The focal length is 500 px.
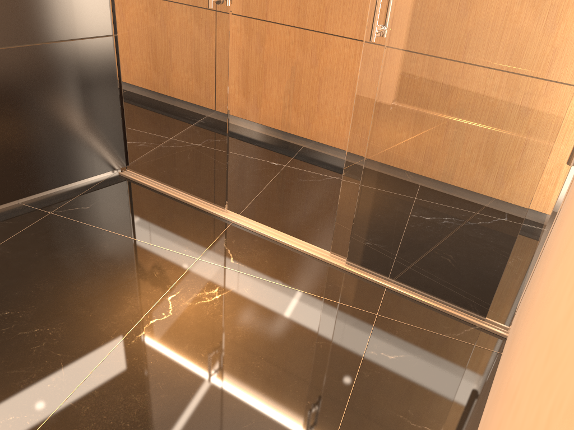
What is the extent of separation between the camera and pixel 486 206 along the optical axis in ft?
7.15

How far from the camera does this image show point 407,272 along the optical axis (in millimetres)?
2541

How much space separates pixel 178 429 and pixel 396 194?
4.59ft

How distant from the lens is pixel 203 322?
2.31 m

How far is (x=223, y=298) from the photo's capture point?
8.06 ft

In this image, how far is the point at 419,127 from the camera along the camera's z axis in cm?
219

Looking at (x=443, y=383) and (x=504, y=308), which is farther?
(x=504, y=308)

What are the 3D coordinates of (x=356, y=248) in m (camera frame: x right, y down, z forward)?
(0.37, 0.18, 2.65)

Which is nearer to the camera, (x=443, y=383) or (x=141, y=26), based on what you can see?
(x=443, y=383)

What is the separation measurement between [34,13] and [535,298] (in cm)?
272

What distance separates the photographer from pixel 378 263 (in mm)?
2615

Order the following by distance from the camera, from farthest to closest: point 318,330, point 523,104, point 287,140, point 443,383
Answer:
point 287,140, point 318,330, point 443,383, point 523,104

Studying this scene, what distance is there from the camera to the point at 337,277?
8.77 ft

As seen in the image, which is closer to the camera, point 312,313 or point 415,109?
point 415,109

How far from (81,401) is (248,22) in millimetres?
2999

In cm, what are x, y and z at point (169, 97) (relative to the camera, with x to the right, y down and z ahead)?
(-70, -70, 296)

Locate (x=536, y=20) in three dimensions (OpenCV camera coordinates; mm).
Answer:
(903, -704, 1797)

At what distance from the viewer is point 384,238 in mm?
2529

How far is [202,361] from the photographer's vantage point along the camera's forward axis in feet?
6.93

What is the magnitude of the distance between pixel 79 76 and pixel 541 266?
8.69ft

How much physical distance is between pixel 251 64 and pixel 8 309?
2588mm

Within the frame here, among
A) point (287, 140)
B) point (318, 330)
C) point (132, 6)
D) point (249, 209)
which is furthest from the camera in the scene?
point (287, 140)

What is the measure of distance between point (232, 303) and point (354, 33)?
2.11 m
